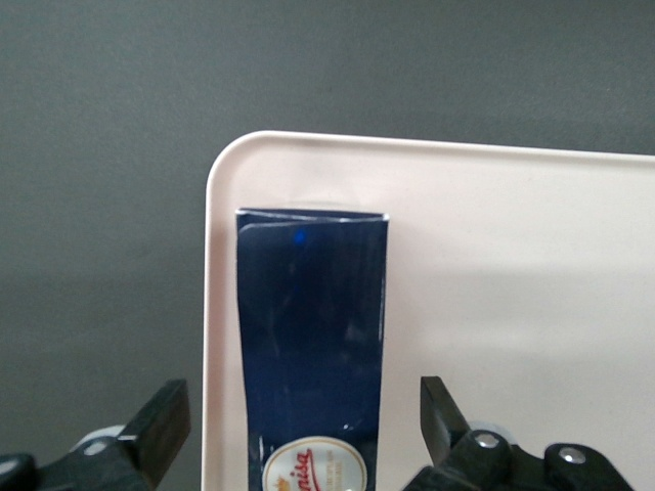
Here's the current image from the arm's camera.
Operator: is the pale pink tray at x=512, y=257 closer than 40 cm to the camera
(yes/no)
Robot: Yes.
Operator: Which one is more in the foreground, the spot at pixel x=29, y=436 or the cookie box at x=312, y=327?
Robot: Of the spot at pixel x=29, y=436 and the cookie box at x=312, y=327, nearest the camera position is the cookie box at x=312, y=327.
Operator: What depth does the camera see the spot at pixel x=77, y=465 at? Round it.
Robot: In this image, the depth of the spot at pixel x=77, y=465 is roughly 10 cm.
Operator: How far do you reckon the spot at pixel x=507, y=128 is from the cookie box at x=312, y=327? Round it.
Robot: The actual distance between the spot at pixel x=507, y=128 and the cookie box at x=312, y=327 is close to 18 cm.
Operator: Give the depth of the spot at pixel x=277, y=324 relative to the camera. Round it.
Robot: Along the camera's viewing axis, the spot at pixel x=277, y=324 is 11 cm out.
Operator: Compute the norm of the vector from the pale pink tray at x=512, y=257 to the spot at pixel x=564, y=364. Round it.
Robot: In the real scene, the pale pink tray at x=512, y=257 and the spot at pixel x=564, y=364 are separated by 8 cm, point to point.
